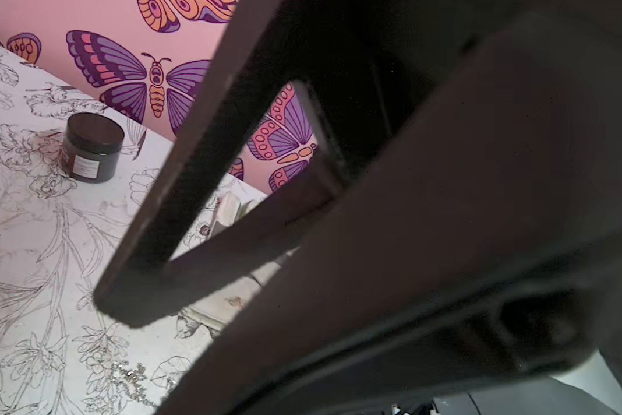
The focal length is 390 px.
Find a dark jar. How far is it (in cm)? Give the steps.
Position in the image: (91, 146)
Edges: (83, 182), (99, 114)
Size in pixels = √((99 - 83)² + (182 - 114)²) = 70 px
Actual size ≈ 8.6 cm
Distance from the camera = focal length × actual size / size in pixels = 390 × 8.6 / 70 = 47.9 cm
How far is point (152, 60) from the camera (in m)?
0.669
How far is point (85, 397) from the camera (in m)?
0.322
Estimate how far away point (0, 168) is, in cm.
46.1
